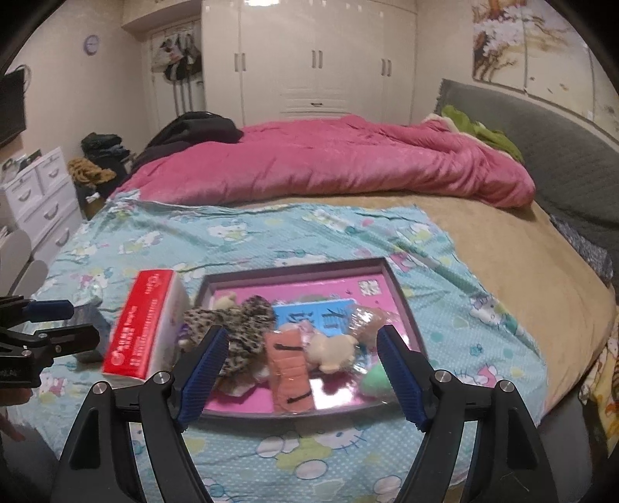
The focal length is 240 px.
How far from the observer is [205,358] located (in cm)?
8.6

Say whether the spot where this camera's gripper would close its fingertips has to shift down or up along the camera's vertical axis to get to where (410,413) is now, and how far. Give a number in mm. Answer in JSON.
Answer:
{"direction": "down", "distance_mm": 17}

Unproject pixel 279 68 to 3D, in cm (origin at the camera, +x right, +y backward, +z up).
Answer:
(-25.9, -184.0, 202.4)

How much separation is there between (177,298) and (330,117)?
265.4cm

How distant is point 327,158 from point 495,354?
0.62 m

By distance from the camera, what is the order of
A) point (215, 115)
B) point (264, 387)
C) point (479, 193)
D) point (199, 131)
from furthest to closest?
point (215, 115), point (199, 131), point (479, 193), point (264, 387)

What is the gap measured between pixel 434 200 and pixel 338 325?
0.57 meters

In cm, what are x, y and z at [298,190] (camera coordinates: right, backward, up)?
(-1.5, -61.0, 19.5)

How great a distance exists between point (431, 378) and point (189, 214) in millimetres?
620

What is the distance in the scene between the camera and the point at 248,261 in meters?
0.44

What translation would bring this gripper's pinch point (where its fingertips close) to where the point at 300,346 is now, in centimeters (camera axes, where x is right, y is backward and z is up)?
(-0.6, -12.0, -5.1)

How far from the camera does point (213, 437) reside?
0.698 feet

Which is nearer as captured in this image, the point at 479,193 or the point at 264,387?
the point at 264,387

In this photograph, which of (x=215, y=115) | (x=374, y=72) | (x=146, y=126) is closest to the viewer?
(x=215, y=115)

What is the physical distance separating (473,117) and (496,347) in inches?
69.84

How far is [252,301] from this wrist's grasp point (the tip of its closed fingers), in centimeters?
15.6

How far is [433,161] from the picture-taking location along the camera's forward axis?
648 millimetres

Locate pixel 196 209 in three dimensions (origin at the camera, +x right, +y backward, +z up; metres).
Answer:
(-0.279, -0.560, 0.143)

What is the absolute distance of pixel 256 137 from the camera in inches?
43.39

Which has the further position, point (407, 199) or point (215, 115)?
point (215, 115)

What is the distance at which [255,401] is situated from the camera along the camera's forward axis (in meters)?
0.24

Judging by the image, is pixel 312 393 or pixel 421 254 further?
pixel 421 254

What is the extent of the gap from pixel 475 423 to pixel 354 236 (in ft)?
1.34

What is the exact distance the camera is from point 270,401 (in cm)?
24.4

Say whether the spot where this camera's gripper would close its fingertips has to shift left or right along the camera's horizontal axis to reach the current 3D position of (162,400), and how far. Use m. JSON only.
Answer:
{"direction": "left", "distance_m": 0.049}

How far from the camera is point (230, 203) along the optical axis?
1.997ft

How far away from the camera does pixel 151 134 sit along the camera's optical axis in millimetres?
2447
